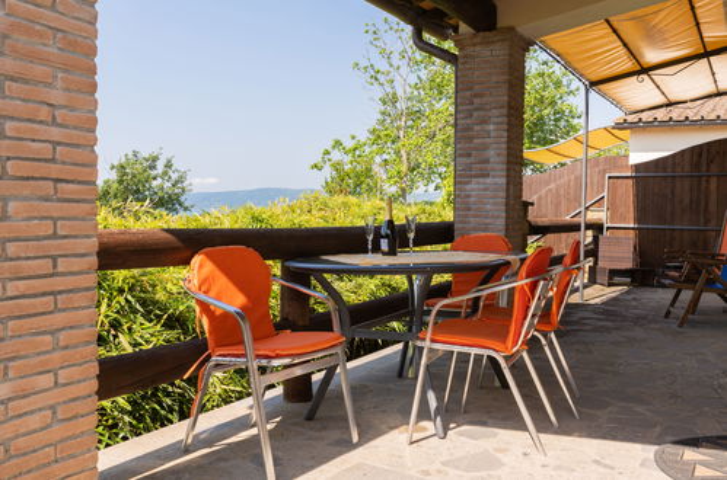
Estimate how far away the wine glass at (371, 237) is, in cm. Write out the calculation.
Opposite edges: (371, 215), (369, 253)
True span: about 22.6 cm
Span in the image = sqrt((371 - 369)^2 + (253 - 215)^2) = 38 px
Focal length: about 660 px
Depth = focal length * true span / span in the image = 660 * 22.6 / 38 = 392.5 cm
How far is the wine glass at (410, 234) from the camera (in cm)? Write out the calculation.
Opposite edges: (411, 216), (411, 252)
True span: about 22.0 cm
Span in the image = 252 - 216 = 36 px
Depth = focal length * true span / span in the image = 660 * 22.0 / 36 = 403.3 cm
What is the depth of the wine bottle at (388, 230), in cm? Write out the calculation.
Opposite edges: (387, 197), (389, 255)
True span: about 33.3 cm
Span in the image = sqrt((389 - 387)^2 + (255 - 197)^2) = 58 px
Depth = focal length * true span / span in the image = 660 * 33.3 / 58 = 378.9 cm
